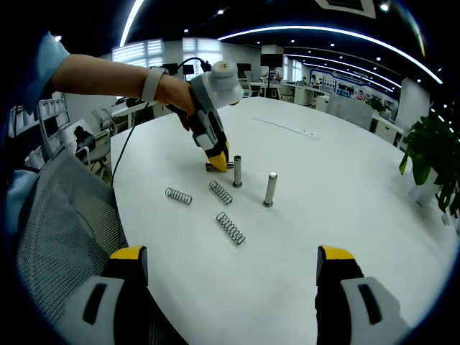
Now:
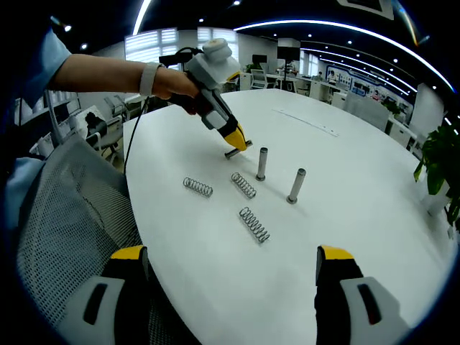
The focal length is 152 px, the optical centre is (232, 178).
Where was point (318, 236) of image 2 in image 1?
[295, 237]
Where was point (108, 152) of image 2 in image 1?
[97, 166]
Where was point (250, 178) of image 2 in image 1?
[227, 185]
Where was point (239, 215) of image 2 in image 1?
[216, 221]
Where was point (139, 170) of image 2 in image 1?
[125, 183]
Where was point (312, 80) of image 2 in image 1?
[296, 86]
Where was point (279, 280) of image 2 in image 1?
[256, 280]
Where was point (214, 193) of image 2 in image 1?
[194, 201]
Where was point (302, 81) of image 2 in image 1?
[287, 87]
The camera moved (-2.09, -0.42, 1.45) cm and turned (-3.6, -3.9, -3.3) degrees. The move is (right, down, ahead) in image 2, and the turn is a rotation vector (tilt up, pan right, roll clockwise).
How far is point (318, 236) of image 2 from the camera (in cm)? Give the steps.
Same point in image 1: (295, 237)
Lens distortion: too large to triangulate
Depth by eye ≈ 17.6 cm
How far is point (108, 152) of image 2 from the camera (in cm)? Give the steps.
Same point in image 1: (97, 166)
Lens distortion: too large to triangulate
Depth by eye ≈ 179.1 cm
